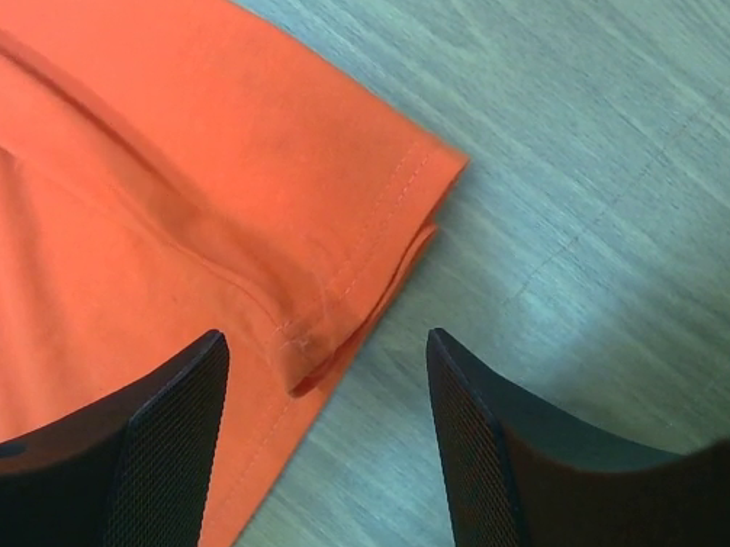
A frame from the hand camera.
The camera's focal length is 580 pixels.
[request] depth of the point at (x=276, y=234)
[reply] From where the picture was taken, the point at (x=276, y=234) is about 217 millimetres away.
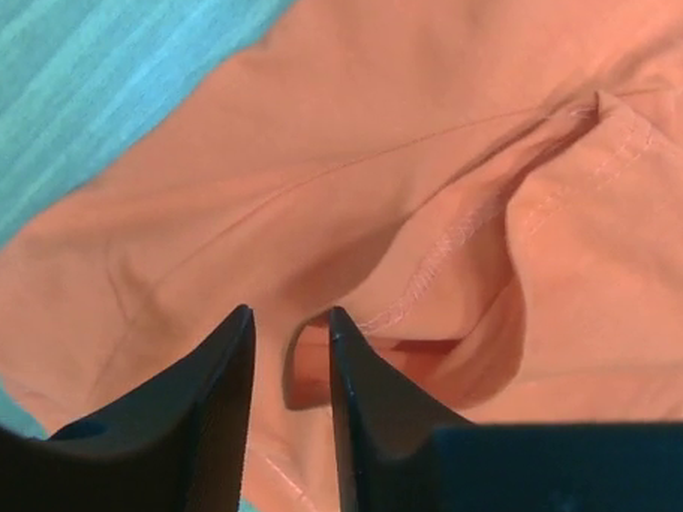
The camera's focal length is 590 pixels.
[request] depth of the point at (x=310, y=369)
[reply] From where the picture was taken, the point at (x=310, y=369) is about 213 millimetres away.
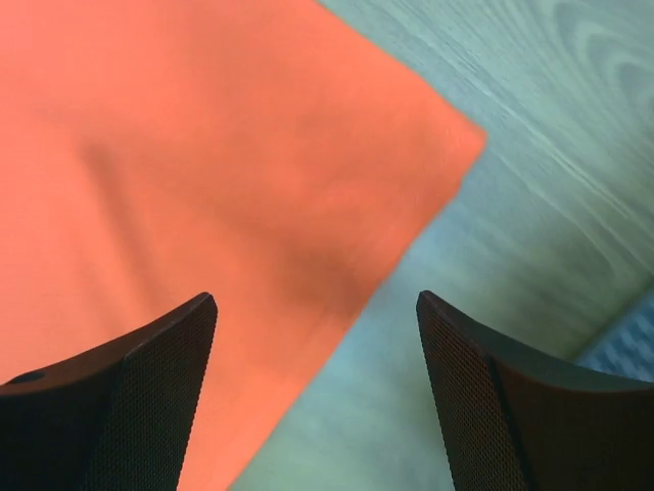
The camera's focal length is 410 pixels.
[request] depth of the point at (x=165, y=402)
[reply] From where the picture was taken, the point at (x=165, y=402) is about 105 millimetres away.
